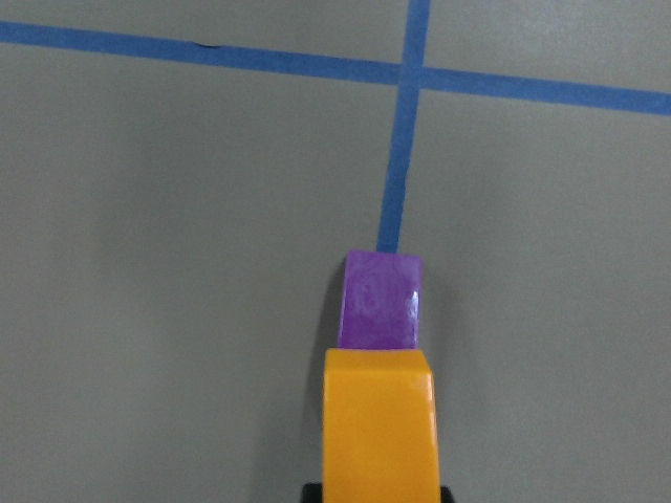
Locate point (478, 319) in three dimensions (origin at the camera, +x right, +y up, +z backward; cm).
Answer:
(6.3, -3.1, -21.5)

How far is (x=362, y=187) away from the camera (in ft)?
0.718

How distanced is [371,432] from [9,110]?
0.222 m

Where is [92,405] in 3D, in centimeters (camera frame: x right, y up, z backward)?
(-11.4, -7.2, -22.5)

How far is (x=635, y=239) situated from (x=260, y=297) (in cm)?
16.8

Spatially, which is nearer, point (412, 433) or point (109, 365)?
point (412, 433)

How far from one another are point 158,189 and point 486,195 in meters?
0.149

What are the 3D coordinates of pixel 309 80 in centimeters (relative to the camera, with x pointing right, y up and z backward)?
(-1.2, 7.7, -22.1)

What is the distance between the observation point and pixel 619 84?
213 mm

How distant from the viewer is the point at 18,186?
0.749 feet

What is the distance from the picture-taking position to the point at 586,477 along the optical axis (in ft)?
0.694

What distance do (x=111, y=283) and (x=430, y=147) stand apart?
0.159m

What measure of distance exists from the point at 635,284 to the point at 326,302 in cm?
13.6

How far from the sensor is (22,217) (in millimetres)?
228

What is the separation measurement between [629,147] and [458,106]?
0.251 feet

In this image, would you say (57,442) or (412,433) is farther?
(57,442)

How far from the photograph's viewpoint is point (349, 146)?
219mm

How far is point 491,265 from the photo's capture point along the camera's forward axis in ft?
0.706

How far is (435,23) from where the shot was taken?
218 millimetres

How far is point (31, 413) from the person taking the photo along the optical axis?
0.745 feet
